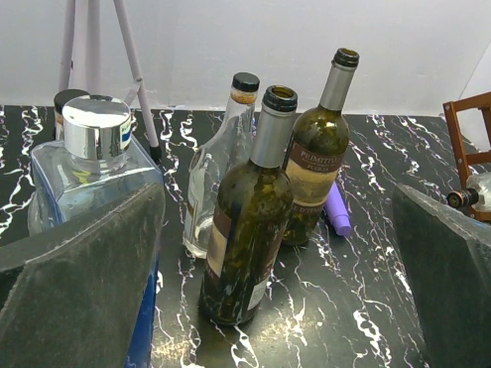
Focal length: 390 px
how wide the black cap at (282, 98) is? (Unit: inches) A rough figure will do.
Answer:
Around 1 inch.
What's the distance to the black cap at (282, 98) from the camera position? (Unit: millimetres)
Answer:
Around 312 millimetres.
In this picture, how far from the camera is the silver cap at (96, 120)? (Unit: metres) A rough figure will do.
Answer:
Around 0.20 metres.
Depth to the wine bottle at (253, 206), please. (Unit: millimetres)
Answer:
Around 354 millimetres.
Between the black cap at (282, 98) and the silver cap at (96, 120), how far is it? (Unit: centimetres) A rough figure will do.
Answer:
Around 15 centimetres.
